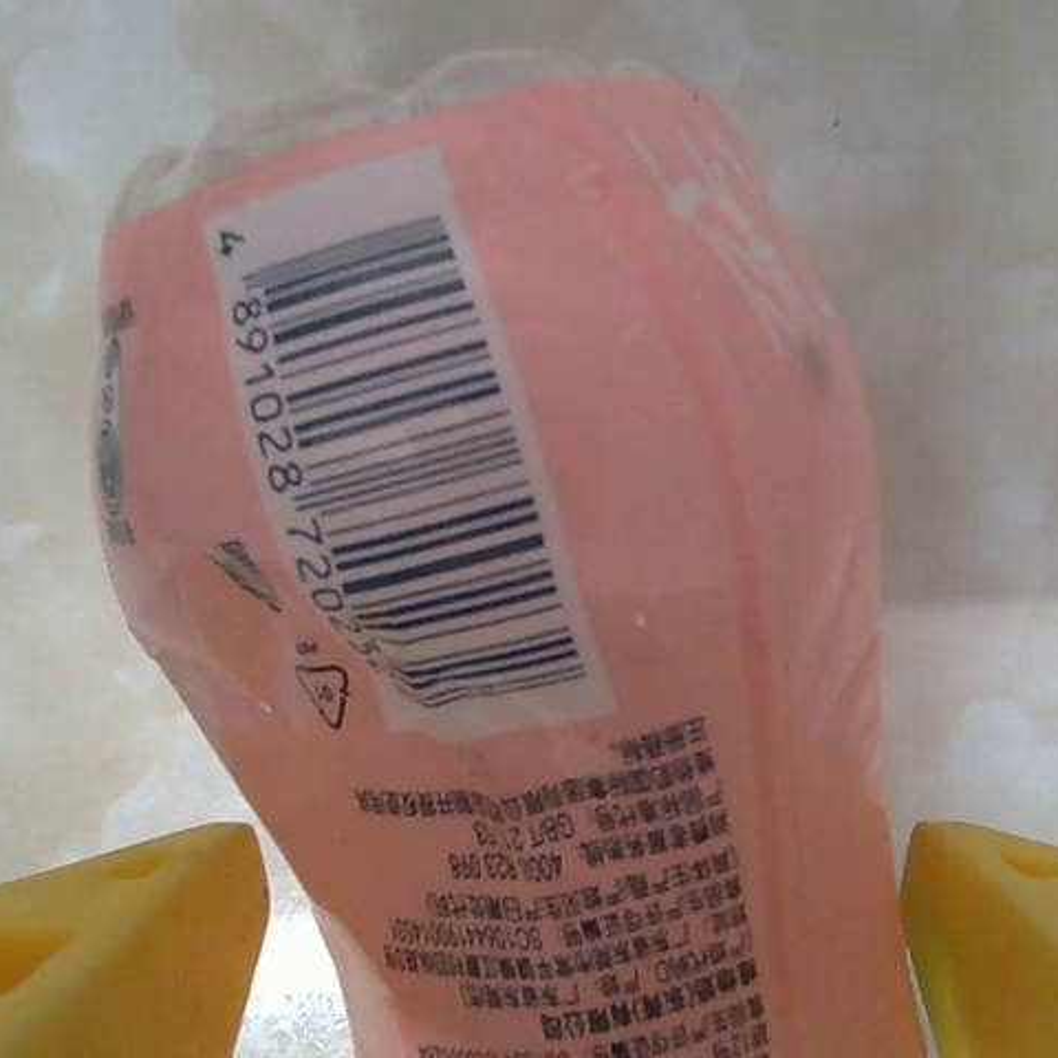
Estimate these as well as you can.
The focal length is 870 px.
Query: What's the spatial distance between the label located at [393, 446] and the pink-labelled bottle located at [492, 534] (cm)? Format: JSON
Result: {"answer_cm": 0.8}
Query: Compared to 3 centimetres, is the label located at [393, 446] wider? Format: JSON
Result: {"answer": false}
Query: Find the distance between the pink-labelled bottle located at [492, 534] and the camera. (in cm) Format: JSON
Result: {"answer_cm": 5.4}
